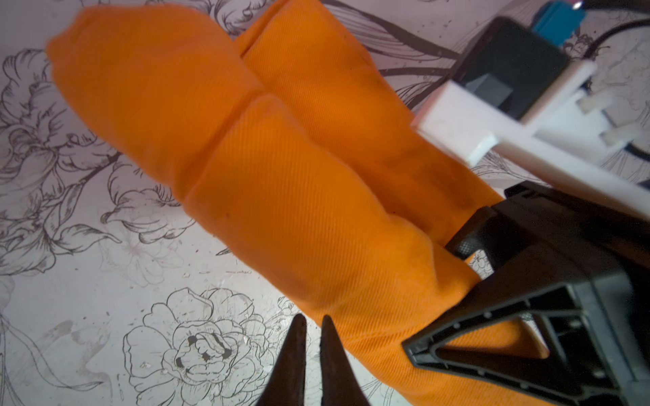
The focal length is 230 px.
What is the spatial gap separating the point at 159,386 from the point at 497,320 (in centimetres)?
22.9

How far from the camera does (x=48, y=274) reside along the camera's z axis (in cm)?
15.7

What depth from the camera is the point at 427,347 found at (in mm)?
115

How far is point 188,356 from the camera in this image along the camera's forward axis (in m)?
0.18

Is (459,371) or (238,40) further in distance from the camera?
(238,40)

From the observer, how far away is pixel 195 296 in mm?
174

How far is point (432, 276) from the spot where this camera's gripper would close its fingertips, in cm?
5.9

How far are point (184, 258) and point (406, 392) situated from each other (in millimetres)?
166

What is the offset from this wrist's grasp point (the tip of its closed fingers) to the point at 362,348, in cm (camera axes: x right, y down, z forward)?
(2.4, 2.1, 2.0)

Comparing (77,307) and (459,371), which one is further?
(77,307)

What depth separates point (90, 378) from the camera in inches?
6.54

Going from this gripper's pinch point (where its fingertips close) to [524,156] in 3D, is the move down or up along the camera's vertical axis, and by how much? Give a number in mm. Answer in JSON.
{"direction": "up", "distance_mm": 67}

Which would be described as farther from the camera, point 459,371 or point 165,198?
point 165,198

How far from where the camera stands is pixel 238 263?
7.02 inches

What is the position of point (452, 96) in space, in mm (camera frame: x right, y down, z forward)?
(55, -39, 91)

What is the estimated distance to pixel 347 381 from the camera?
0.06 metres

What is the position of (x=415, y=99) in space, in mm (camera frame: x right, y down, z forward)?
(85, -79, 193)

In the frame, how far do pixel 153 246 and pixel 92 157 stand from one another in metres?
0.07

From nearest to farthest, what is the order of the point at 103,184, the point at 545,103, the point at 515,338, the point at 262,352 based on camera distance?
the point at 545,103, the point at 515,338, the point at 103,184, the point at 262,352

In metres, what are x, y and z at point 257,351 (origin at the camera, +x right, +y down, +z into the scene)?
(-0.047, 0.117, 0.186)

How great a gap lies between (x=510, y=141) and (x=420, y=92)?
12.3 centimetres

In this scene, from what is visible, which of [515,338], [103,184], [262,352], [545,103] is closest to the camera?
[545,103]

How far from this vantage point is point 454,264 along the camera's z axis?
0.12 meters

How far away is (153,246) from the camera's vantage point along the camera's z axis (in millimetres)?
167

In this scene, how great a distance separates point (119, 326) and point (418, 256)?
0.689 feet

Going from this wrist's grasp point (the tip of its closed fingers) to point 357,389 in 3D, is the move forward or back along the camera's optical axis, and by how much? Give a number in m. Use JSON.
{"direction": "back", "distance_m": 0.036}

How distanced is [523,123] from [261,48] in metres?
0.16
